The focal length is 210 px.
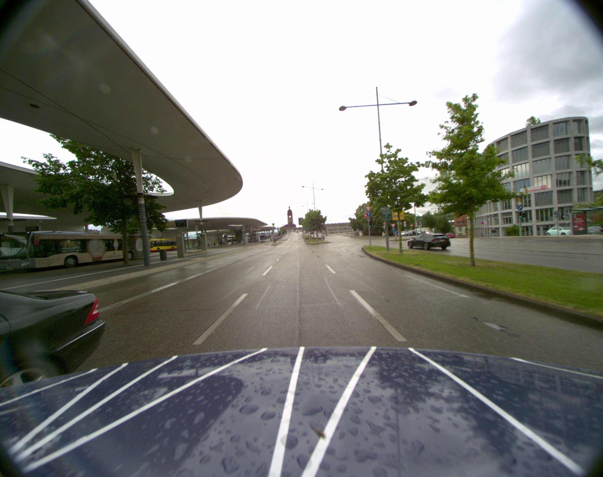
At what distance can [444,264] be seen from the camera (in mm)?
10164

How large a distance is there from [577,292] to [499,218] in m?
68.1

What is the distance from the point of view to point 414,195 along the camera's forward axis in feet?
47.7

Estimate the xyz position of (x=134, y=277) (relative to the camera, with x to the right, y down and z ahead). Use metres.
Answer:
(-7.84, 1.68, 9.87)

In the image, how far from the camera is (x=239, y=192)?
2764 cm

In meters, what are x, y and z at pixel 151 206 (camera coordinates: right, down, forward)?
(-12.40, -2.79, 17.38)

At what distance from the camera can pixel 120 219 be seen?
16756 mm

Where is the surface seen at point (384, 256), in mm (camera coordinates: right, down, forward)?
(5770, 1087, 14961)

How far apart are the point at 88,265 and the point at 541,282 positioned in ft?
99.5

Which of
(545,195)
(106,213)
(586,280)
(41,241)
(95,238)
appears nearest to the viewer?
(586,280)

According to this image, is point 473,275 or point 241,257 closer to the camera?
point 473,275

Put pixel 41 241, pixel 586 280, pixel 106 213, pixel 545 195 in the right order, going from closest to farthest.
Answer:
pixel 586 280, pixel 106 213, pixel 41 241, pixel 545 195

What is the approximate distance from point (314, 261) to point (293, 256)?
4110 millimetres

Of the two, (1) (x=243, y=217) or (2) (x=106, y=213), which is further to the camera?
(1) (x=243, y=217)

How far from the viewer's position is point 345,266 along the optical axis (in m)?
11.8

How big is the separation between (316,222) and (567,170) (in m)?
54.7

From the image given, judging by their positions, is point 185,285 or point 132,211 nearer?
point 185,285

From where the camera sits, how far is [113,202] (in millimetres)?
14896

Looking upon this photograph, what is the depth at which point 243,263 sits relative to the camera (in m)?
14.4

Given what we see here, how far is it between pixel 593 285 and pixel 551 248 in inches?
605

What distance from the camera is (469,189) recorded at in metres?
7.87

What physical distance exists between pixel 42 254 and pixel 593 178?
2825 cm

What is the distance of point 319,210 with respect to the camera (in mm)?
44597
